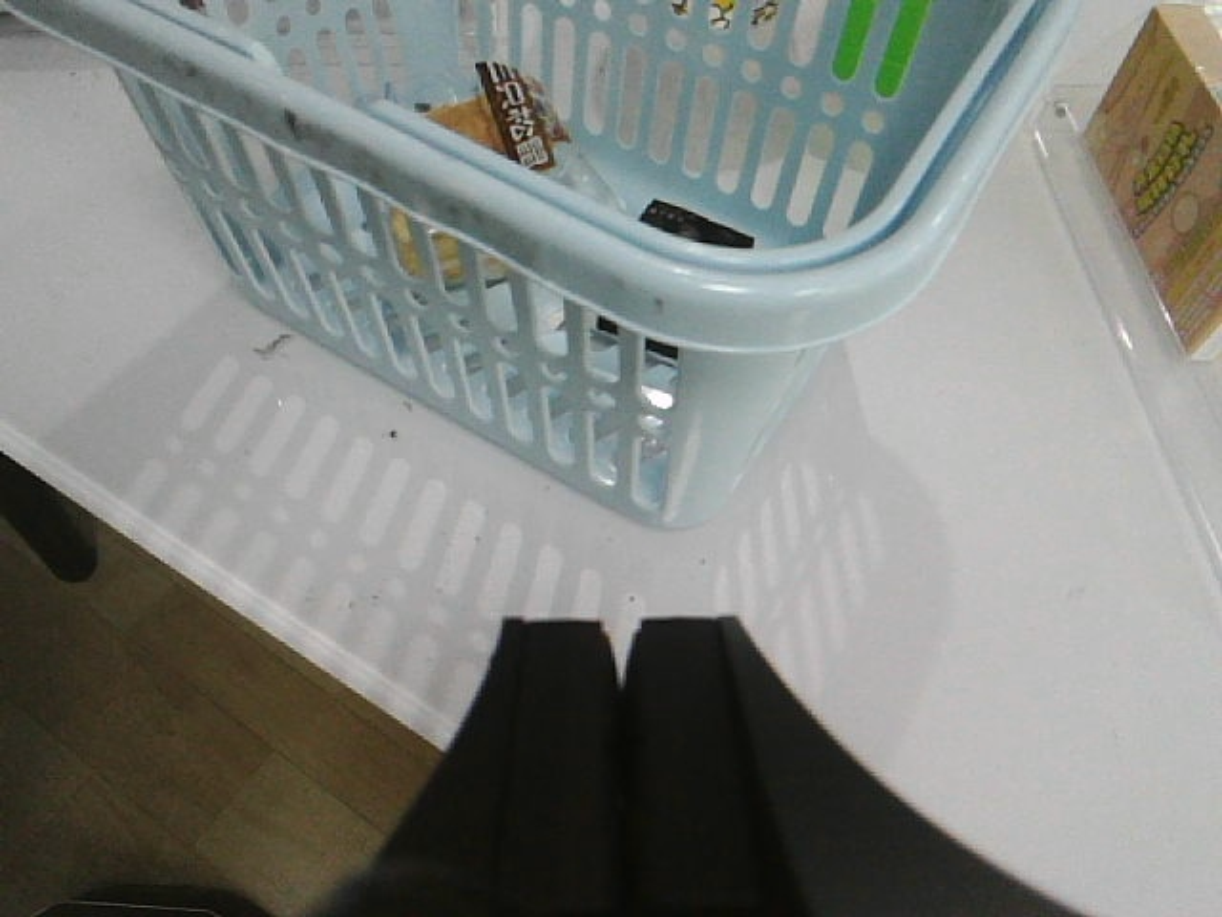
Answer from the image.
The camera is 34.6 centimetres above the table.
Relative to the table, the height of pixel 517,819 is 26.3 centimetres.
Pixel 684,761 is 25.6 centimetres above the table.
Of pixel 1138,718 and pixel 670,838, pixel 670,838 is higher.
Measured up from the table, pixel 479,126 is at 6.1 centimetres.
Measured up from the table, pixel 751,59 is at 9.6 centimetres.
